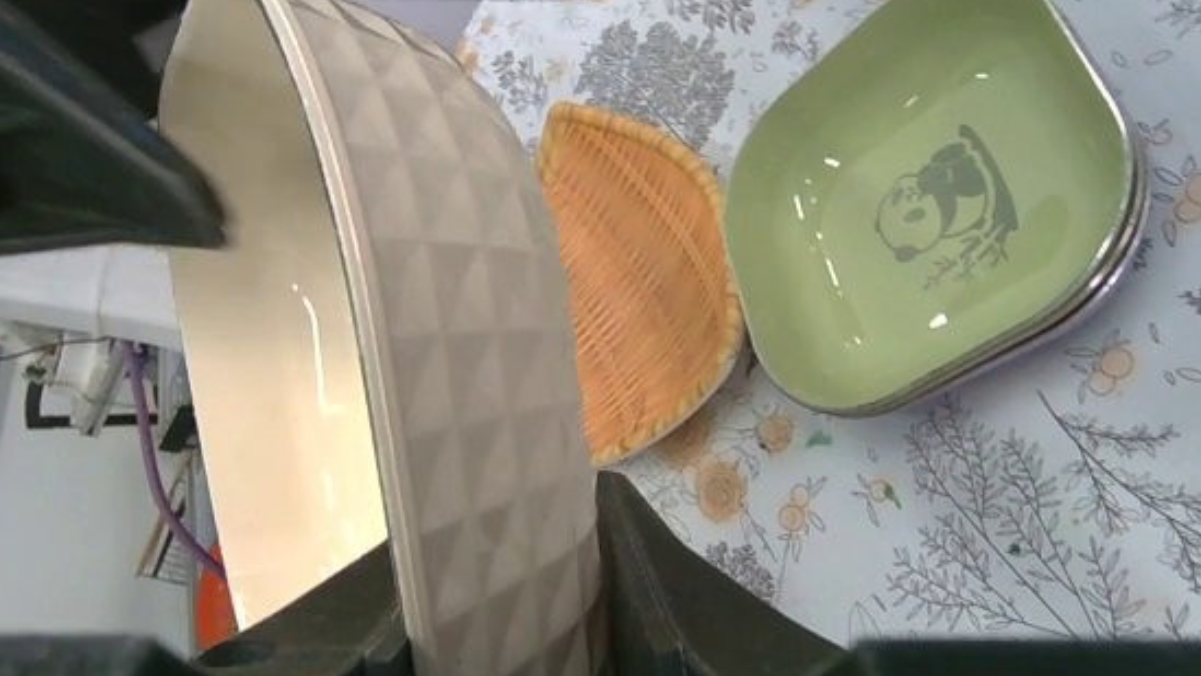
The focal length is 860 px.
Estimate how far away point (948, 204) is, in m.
0.320
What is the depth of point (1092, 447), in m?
0.279
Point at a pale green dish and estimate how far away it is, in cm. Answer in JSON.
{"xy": [933, 193], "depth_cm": 32.7}
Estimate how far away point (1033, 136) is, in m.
0.296
